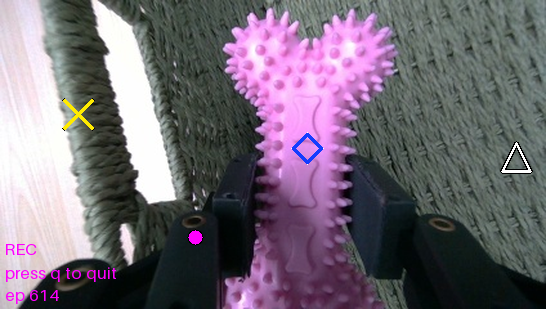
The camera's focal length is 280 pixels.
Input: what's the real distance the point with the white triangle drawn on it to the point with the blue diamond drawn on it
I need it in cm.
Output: 14.9 cm
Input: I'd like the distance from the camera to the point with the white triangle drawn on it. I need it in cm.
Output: 15.5 cm
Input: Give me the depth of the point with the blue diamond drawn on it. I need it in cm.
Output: 7.6 cm
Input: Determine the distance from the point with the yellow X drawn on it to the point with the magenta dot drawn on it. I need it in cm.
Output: 4.7 cm
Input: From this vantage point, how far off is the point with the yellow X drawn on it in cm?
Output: 7.4 cm
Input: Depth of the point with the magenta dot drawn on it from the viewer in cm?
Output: 6.0 cm
